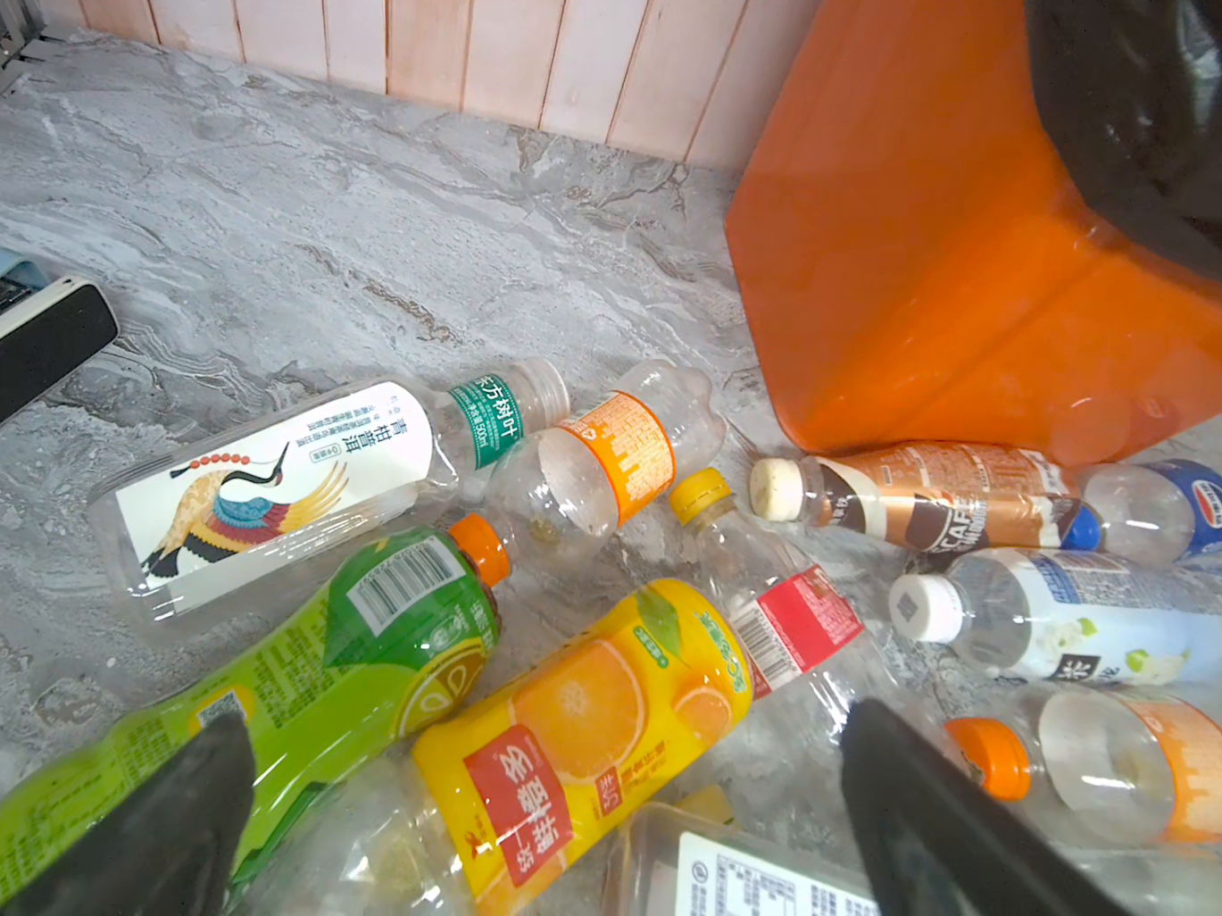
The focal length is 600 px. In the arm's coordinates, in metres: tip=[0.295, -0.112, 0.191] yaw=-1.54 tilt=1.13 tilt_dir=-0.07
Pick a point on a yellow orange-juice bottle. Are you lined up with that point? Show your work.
Yellow orange-juice bottle: pixel (453, 828)
Where the gripper would land, going straight down: (466, 818)
Error right in the picture ≈ -0.004 m
Error up in the picture ≈ -0.002 m
Picture right, in the arm's axes = (cos(yaw), sin(yaw)) = (cos(-1.54), sin(-1.54)) = (0.031, -1.000)
Picture up, in the arm's axes = (-sin(yaw), cos(yaw)) = (1.000, 0.031)
Move = error right · picture right + error up · picture up = -0.004 · (0.031, -1.000) + (-0.002) · (1.000, 0.031) = (-0.002, 0.004) m
New position = tip + move = (0.295, -0.112) + (-0.002, 0.004) = (0.293, -0.108) m
Length of the move = √((-0.002)² + 0.004²) = 0.004 m
Lined up (within 0.02 m)? 0.004 < 0.02, so yes
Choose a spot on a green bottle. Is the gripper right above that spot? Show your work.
Green bottle: pixel (370, 664)
Where the gripper would land, going straight down: (466, 818)
Error right in the picture ≈ -0.036 m
Error up in the picture ≈ 0.041 m
Picture right, in the arm's axes = (cos(yaw), sin(yaw)) = (cos(-1.54), sin(-1.54)) = (0.031, -1.000)
Picture up, in the arm's axes = (-sin(yaw), cos(yaw)) = (1.000, 0.031)
Move = error right · picture right + error up · picture up = -0.036 · (0.031, -1.000) + 0.041 · (1.000, 0.031) = (0.040, 0.037) m
New position = tip + move = (0.295, -0.112) + (0.040, 0.037) = (0.335, -0.075) m
Length of the move = √(0.040² + 0.037²) = 0.054 m
Lined up (within 0.02 m)? 0.054 ≥ 0.02, so no
